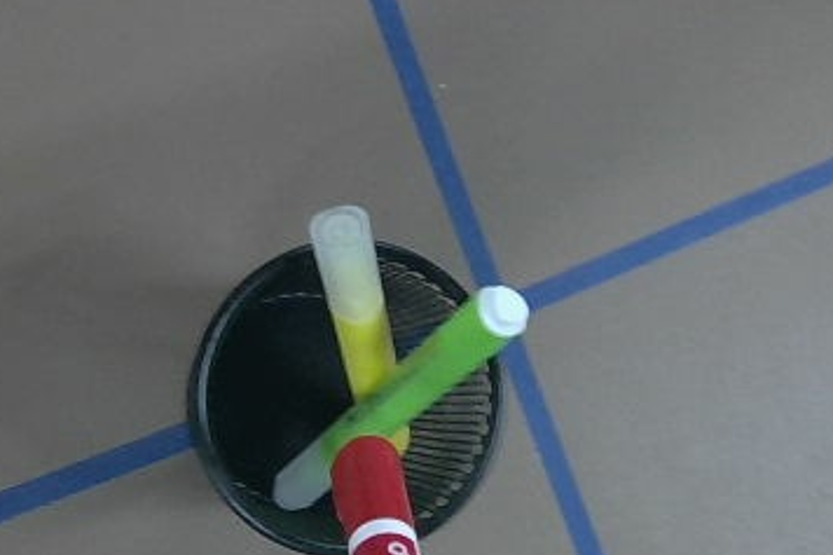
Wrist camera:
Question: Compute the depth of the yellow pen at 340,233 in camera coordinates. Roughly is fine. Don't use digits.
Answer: Twelve inches.

